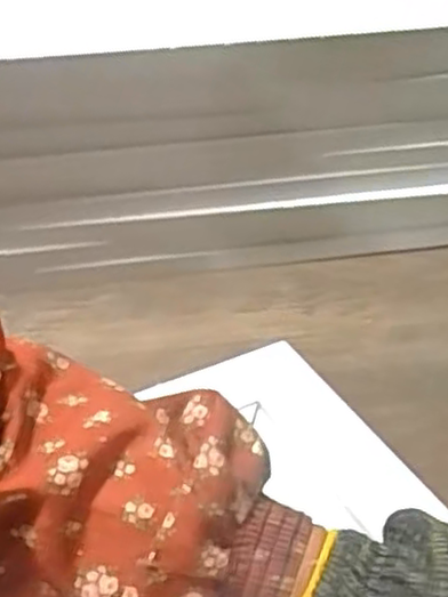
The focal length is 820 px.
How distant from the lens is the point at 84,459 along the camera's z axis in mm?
300

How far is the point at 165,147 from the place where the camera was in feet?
1.735

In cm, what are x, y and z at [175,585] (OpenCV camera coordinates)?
(-1.8, 10.4, 29.4)

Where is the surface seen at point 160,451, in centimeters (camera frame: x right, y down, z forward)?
(-2.4, 5.9, 31.3)

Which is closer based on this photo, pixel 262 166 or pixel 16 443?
pixel 16 443

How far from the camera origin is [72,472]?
0.298 metres

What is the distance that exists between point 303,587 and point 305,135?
1.062 feet

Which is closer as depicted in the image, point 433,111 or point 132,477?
point 132,477

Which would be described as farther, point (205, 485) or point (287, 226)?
point (287, 226)

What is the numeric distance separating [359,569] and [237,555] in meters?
0.047

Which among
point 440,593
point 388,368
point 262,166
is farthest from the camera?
point 262,166

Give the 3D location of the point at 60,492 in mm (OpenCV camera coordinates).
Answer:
(-59, 70, 294)

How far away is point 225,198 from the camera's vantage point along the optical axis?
1.816 ft

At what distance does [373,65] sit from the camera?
0.527m

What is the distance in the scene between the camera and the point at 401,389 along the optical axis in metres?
0.479

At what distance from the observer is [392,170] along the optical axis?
57.1 centimetres

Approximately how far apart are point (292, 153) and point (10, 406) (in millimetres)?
304

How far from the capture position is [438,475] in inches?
16.60

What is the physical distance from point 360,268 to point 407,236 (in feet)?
0.147

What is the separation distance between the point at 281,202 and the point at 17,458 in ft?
1.027

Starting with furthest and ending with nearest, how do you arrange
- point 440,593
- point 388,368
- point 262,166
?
point 262,166, point 388,368, point 440,593

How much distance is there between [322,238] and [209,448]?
0.304 meters

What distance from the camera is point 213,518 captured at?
29.6 centimetres
